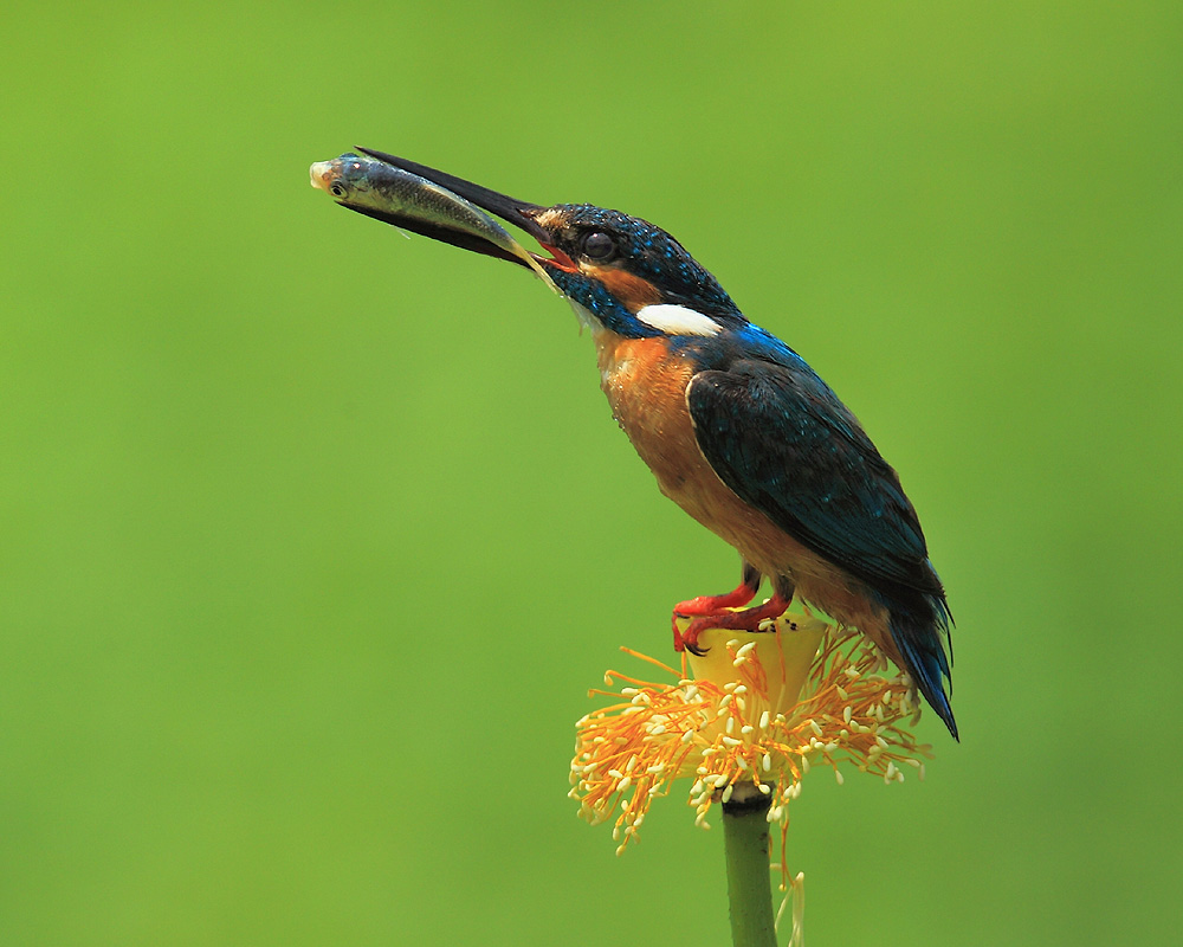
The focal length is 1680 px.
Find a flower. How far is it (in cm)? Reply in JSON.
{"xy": [744, 725], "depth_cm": 31.3}
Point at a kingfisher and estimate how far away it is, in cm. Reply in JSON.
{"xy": [730, 432], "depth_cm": 30.3}
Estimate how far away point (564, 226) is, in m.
0.313
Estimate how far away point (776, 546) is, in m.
0.313
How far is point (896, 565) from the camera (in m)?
0.313
